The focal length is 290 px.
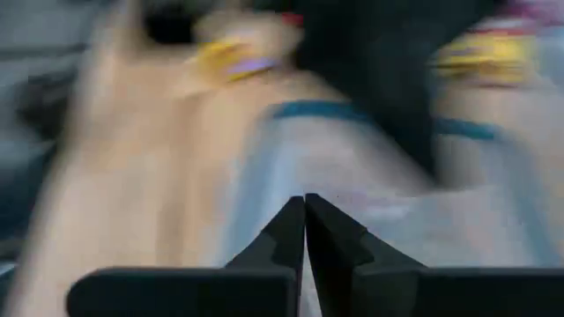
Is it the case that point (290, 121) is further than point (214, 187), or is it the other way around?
point (290, 121)

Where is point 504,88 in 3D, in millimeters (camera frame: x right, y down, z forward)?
(252, -78, 318)

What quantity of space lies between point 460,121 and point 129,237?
32.6 centimetres

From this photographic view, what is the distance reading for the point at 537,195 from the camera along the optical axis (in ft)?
0.805

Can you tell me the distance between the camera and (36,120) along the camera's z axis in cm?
23.6

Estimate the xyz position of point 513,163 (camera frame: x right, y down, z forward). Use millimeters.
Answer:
(218, 5, 264)

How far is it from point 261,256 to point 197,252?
0.576 feet

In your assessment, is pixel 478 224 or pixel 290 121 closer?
pixel 478 224

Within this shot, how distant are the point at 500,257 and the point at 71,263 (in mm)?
324

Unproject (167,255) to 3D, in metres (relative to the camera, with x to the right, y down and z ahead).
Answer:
(-0.085, 0.075, 0.216)

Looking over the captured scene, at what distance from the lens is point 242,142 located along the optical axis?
27.5cm

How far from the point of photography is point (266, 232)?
72mm

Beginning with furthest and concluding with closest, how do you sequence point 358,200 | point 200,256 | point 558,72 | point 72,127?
point 558,72 > point 72,127 > point 358,200 > point 200,256

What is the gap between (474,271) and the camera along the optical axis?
35mm

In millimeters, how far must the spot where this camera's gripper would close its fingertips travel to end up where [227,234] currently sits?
134

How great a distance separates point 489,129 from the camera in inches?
11.27

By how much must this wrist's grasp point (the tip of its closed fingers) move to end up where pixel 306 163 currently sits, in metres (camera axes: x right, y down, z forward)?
(0.013, -0.013, 0.154)

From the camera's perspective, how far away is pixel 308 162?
0.264m

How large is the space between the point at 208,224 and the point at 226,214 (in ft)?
0.053

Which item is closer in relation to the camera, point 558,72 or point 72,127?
point 72,127

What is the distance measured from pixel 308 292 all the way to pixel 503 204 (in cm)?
18.3

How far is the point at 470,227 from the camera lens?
230 millimetres

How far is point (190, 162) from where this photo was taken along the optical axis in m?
0.262

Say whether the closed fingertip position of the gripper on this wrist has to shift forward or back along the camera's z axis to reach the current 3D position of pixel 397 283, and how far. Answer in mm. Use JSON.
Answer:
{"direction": "back", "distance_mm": 67}

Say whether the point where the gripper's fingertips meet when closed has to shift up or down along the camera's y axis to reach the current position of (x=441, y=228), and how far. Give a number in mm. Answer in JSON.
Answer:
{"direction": "down", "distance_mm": 39}

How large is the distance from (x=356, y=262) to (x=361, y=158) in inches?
8.56

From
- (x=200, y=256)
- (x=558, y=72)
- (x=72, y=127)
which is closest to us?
(x=200, y=256)
